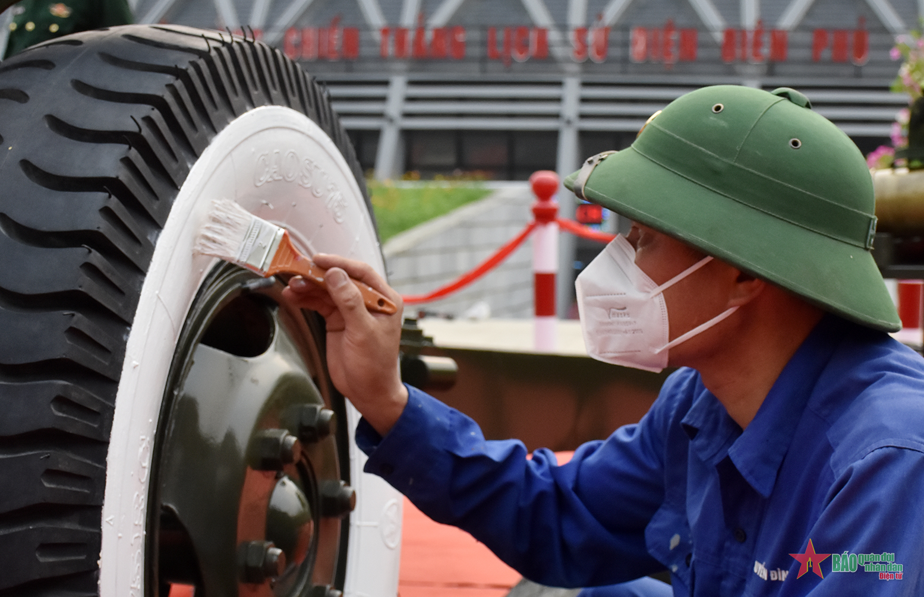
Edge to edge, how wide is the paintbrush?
Somewhere near 42 millimeters.
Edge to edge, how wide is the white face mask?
Somewhere near 120 millimeters.
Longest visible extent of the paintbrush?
It's 172 millimeters long.
